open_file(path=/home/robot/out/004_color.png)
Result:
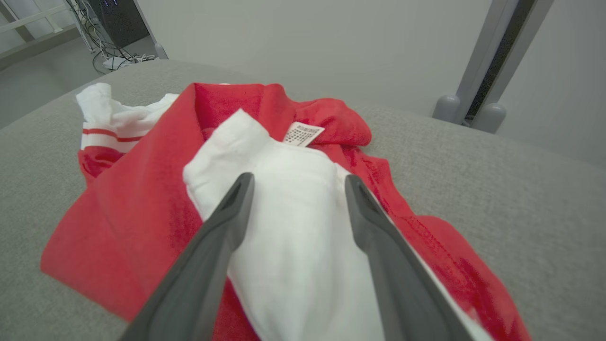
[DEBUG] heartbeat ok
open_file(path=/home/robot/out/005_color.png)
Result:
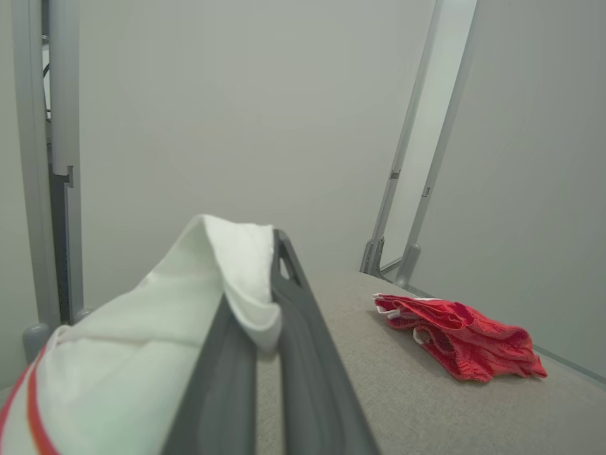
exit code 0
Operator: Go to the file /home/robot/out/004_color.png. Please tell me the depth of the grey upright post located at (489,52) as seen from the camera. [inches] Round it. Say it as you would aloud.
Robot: Fifteen inches.
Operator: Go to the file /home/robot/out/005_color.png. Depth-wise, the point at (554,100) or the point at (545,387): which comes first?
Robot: The point at (545,387).
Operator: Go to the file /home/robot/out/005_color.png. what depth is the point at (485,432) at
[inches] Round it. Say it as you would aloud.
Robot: Twelve inches.
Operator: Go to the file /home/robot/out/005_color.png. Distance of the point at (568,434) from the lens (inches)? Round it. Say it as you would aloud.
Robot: Thirteen inches.
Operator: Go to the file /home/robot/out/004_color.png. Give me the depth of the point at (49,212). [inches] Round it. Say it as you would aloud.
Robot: Seven inches.
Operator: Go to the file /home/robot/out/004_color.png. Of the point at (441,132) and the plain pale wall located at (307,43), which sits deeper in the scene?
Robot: The plain pale wall located at (307,43).
